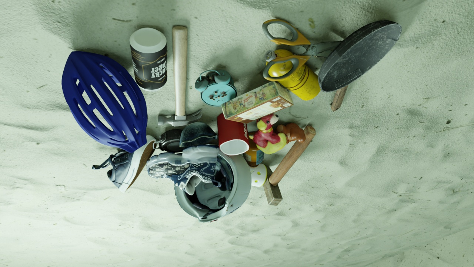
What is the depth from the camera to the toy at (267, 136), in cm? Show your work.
Opposite edges: (261, 117), (274, 153)
Actual size parallel to the image plane ≈ 10.8 cm
Size in the image = √((274 − 261)² + (153 − 117)²) = 38 px
Focal length ≈ 340 px
Distance from the camera = focal length × actual size / size in the image = 340 × 10.8 / 38 = 96.6 cm
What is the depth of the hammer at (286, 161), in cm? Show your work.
Opposite edges: (310, 124), (269, 204)
Actual size parallel to the image plane ≈ 29.5 cm
Size in the image = √((310 − 269)² + (204 − 124)²) = 90 px
Distance from the camera = focal length × actual size / size in the image = 340 × 29.5 / 90 = 111.4 cm
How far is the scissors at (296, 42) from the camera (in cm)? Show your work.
Opposite edges: (270, 40), (341, 41)
Actual size parallel to the image plane ≈ 15.2 cm
Size in the image = √((341 − 270)² + (41 − 40)²) = 71 px
Distance from the camera = focal length × actual size / size in the image = 340 × 15.2 / 71 = 72.8 cm
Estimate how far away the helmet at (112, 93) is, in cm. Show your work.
Opposite edges: (71, 51), (137, 149)
Actual size parallel to the image plane ≈ 26.9 cm
Size in the image = √((137 − 71)² + (149 − 51)²) = 118 px
Distance from the camera = focal length × actual size / size in the image = 340 × 26.9 / 118 = 77.5 cm
